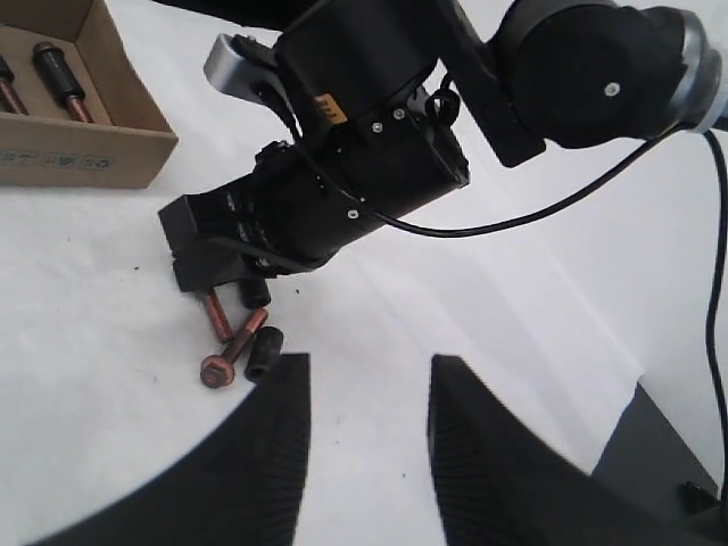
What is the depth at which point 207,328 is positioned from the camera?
344mm

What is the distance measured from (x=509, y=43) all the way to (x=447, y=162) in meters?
0.06

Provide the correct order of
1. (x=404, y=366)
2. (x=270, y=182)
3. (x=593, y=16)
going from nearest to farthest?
1. (x=593, y=16)
2. (x=270, y=182)
3. (x=404, y=366)

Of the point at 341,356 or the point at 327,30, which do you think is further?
the point at 341,356

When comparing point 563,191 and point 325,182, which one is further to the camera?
point 563,191

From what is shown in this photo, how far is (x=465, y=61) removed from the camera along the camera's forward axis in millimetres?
230

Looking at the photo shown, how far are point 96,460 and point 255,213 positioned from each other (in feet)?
0.46

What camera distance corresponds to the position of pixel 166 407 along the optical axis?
0.30m

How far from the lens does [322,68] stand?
0.785 ft

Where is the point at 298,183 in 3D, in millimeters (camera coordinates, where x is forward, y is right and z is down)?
(286, -34, -33)

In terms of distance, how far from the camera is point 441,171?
0.26 m

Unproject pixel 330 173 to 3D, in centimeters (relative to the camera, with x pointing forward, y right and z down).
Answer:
(27.0, -1.7, -3.6)

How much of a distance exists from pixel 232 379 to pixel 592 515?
27.7 centimetres

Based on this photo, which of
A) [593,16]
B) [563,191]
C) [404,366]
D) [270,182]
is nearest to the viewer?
[593,16]

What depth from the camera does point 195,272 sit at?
0.33 meters

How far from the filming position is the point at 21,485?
24.0 cm

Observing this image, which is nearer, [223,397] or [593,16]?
[593,16]

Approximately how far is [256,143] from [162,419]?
11.35 inches

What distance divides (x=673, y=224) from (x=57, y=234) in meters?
0.69

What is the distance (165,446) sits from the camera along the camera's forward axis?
284mm

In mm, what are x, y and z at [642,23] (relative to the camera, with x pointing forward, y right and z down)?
(215, 105, -85)

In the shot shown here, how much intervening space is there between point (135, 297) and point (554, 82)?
0.25m

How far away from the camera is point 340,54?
233mm
